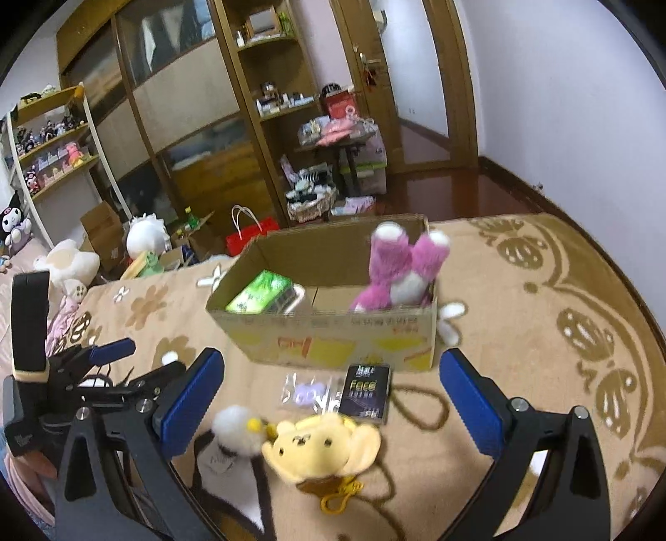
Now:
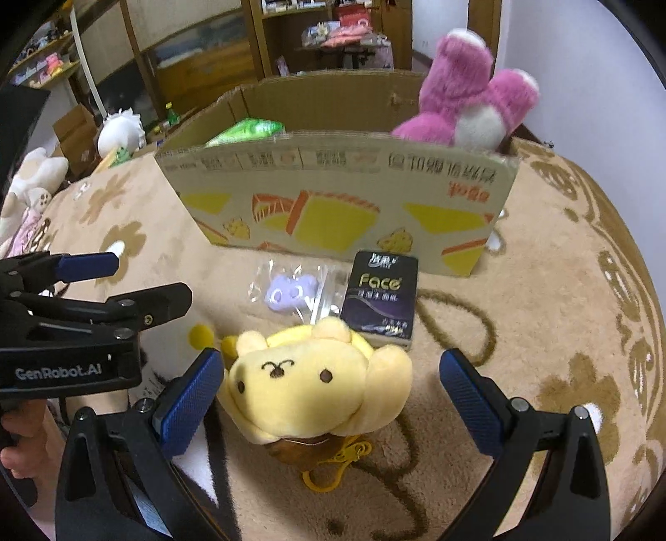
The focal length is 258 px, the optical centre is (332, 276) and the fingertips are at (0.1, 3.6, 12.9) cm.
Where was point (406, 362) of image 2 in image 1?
[375, 433]
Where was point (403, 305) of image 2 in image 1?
[377, 398]
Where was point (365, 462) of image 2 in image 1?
[360, 494]
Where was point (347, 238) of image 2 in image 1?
[341, 358]
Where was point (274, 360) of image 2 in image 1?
[299, 435]
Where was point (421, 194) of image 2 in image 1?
[377, 335]
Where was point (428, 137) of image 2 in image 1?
[373, 302]
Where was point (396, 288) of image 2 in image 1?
[373, 388]
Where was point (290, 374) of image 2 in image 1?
[308, 443]
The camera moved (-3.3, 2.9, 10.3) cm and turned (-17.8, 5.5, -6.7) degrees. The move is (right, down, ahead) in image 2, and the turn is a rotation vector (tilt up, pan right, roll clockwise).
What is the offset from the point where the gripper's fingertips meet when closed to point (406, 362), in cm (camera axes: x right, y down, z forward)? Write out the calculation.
In image 1: (375, 433)
Lens distortion: noticeable, but triangulation still works here
With the camera's turn undone = (375, 433) rotated by (17.8, -5.5, 6.7) degrees = (334, 339)
Disparity in x = 334 - 406 = -72 px
Pixels from centre = 334 - 332 = 2 px
Depth = (focal length * move right - pixels from centre * move ahead) / disparity = (258 * (-3.3) - 2 * 10.3) / (-72) = (-851.4 - 20.6) / (-72) = -872 / (-72) = 12.1 cm
Right of the camera: about 3.8 cm
Down from the camera: about 4.4 cm
From the fingertips = (right, down, depth) - fingertips = (3.8, 4.4, 12.1) - (0.1, 3.6, 12.9) = (3.7, 0.8, -0.8) cm
Between the fingers? maybe
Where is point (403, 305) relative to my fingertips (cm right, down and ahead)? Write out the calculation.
In image 1: (377, 398)
Lens distortion: small
With the camera's turn undone = (377, 398) rotated by (17.8, -5.5, 6.7) degrees = (340, 312)
Disparity in x = 340 - 403 = -63 px
Pixels from centre = 340 - 332 = 8 px
Depth = (focal length * move right - pixels from centre * move ahead) / disparity = (258 * (-3.3) - 8 * 10.3) / (-63) = (-851.4 - 82.4) / (-63) = -933.8 / (-63) = 14.8 cm
Right of the camera = (x - centre x) * depth / focal length = (403 - 332) * 14.8 / 258 = 4.1 cm
Down from the camera = (y - centre y) * depth / focal length = (305 - 276) * 14.8 / 258 = 1.7 cm
From the fingertips = (right, down, depth) - fingertips = (4.1, 1.7, 14.8) - (0.1, 3.6, 12.9) = (4.0, -1.9, 1.9) cm
Between the fingers? no
